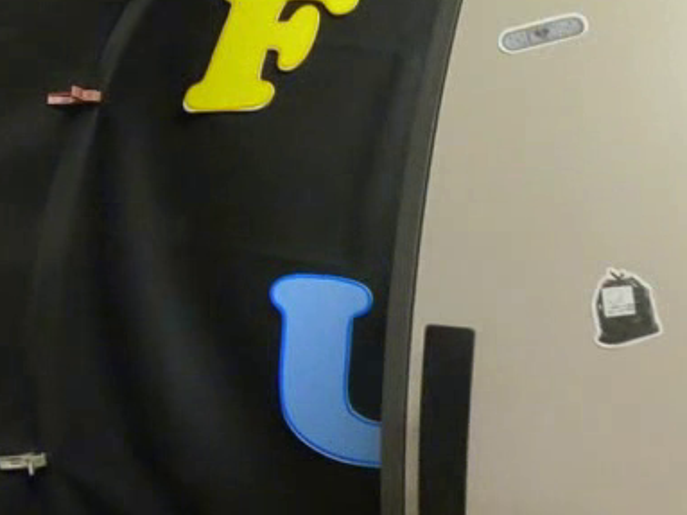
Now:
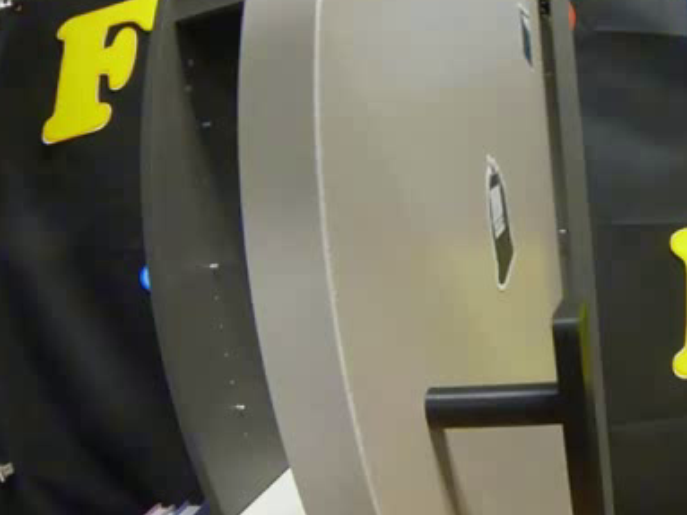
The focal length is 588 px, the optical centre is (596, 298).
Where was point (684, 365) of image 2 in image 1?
out of view
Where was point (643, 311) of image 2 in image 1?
out of view
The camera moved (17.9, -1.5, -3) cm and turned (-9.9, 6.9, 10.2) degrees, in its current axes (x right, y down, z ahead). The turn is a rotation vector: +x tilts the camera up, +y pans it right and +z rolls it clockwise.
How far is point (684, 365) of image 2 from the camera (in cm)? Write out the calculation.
Same point in image 1: out of view, so can't triangulate
Estimated depth ~ 96.6 cm
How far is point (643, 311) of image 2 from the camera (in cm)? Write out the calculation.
Same point in image 1: out of view, so can't triangulate
Estimated depth ~ 94.3 cm
